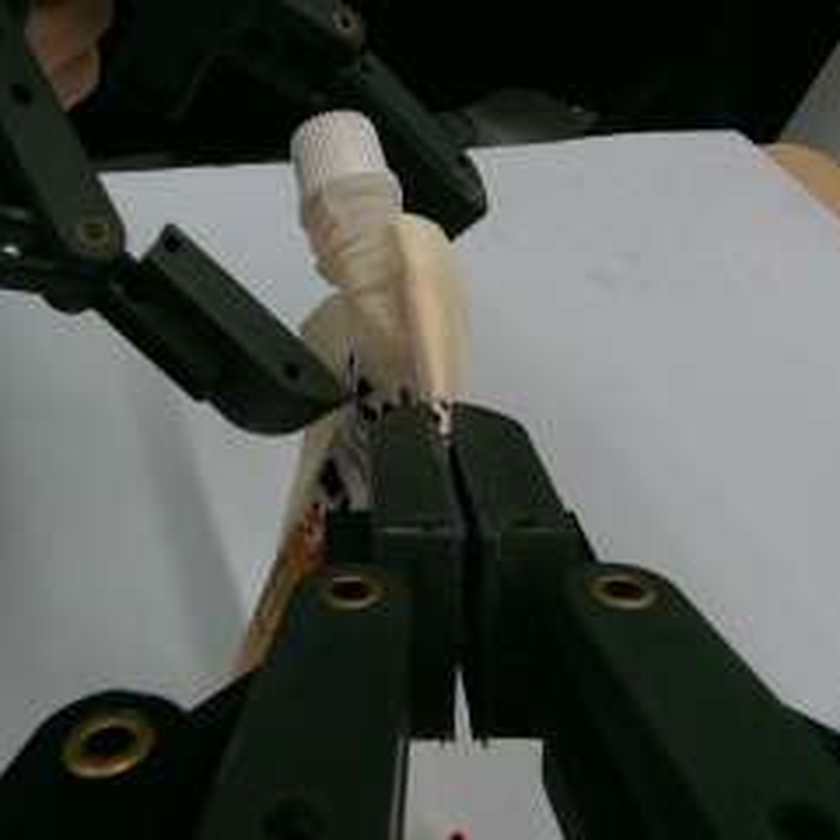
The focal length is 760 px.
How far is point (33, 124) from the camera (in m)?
0.114
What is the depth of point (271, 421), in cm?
12.6
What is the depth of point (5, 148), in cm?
11.4
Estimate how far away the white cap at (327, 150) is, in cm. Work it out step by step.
Actual span ≈ 1.4 cm
Edges: (291, 160), (376, 138)
Apparent span = √((376 - 291)² + (160 - 138)²) = 88 px
Depth = focal length × actual span / apparent span = 760 × 1.4 / 88 = 12.1 cm
